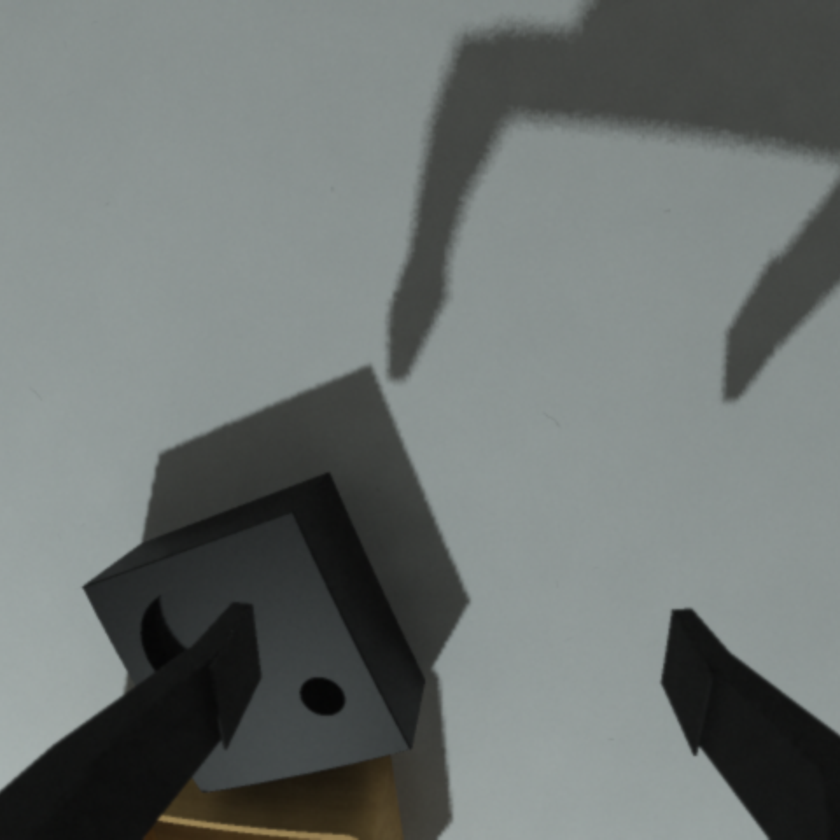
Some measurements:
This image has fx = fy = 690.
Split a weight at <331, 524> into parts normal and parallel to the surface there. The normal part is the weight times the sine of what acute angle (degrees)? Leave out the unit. 0
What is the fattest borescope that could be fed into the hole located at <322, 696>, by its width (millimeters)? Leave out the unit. 12
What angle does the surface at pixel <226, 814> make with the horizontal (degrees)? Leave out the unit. 89
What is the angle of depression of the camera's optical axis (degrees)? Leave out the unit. 78
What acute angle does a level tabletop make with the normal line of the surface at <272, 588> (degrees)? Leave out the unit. 90
